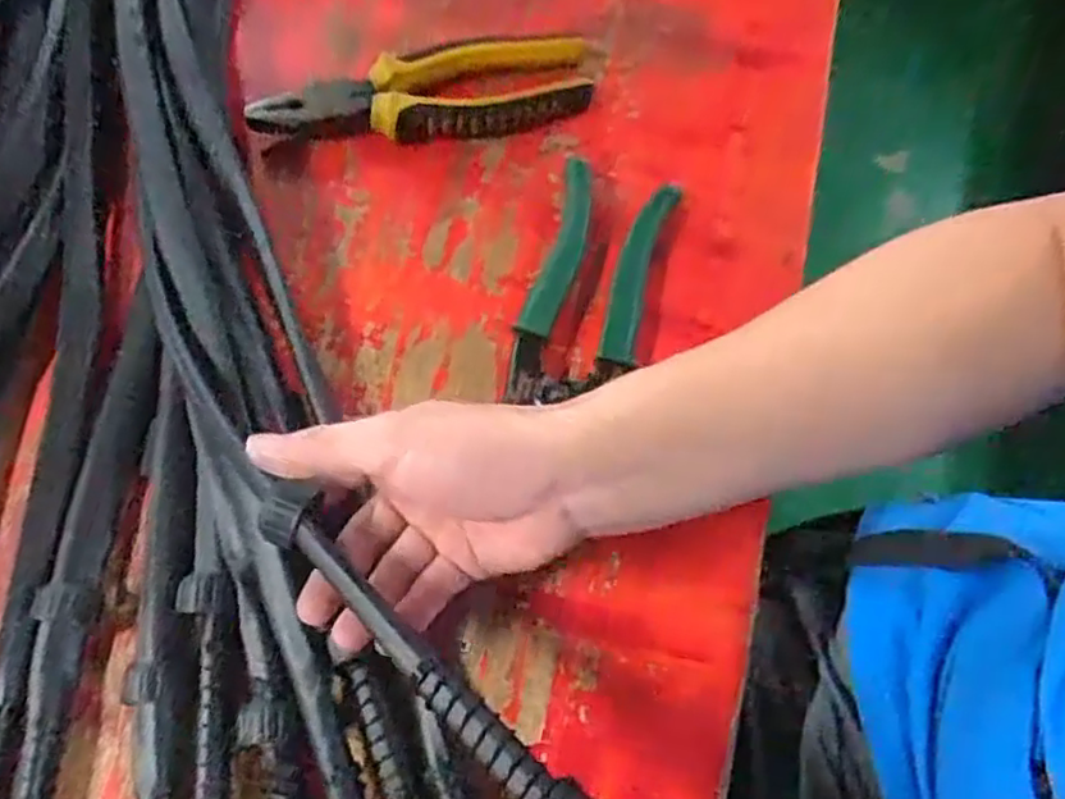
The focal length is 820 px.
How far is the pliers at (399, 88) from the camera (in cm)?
48.6
